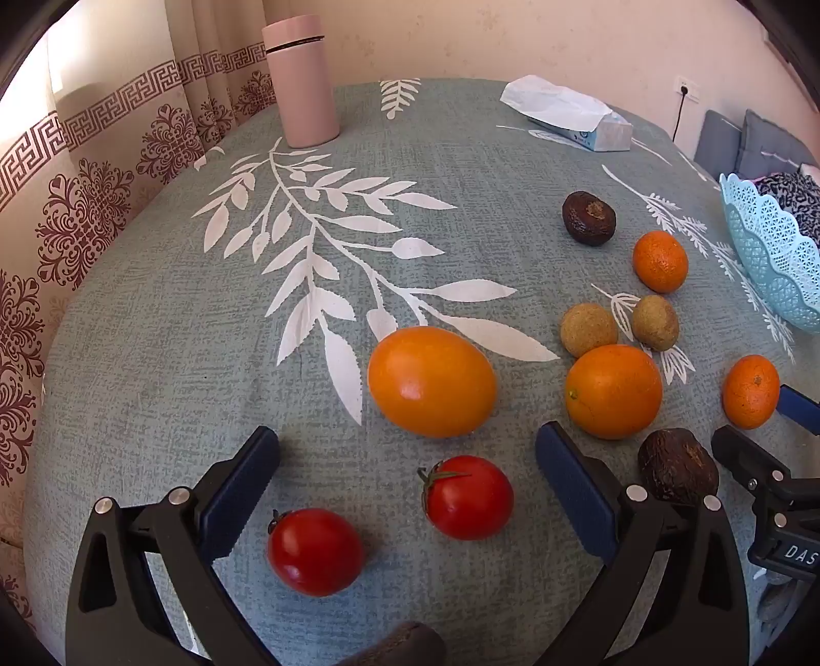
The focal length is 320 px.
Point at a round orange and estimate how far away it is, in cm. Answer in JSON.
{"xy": [431, 382], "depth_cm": 9.2}
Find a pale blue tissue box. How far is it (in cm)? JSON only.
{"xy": [613, 132], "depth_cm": 25.1}
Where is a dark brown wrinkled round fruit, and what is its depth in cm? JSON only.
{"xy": [588, 218], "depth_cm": 16.2}
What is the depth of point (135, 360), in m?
0.130
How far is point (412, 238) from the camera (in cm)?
17.8
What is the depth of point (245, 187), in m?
0.230
